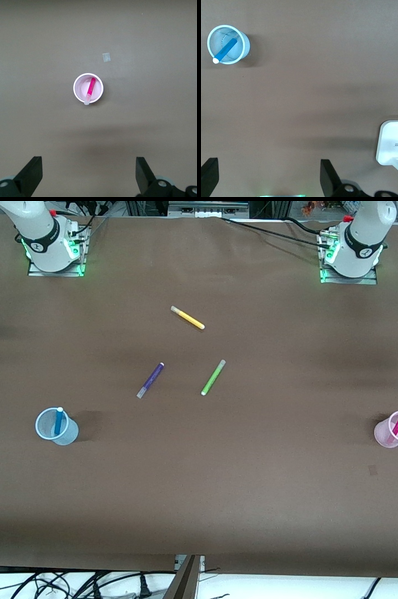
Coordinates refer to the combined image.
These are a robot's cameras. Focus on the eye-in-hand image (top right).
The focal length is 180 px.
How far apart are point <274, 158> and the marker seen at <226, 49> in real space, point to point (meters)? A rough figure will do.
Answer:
roughly 0.40 m
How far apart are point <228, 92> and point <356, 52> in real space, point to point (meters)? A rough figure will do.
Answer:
roughly 0.41 m
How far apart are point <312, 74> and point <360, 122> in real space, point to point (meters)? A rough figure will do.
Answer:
roughly 0.24 m
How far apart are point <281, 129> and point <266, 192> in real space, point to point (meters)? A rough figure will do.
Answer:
roughly 0.27 m
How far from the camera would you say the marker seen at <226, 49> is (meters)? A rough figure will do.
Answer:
roughly 0.42 m
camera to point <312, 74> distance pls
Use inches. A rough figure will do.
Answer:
roughly 21 in
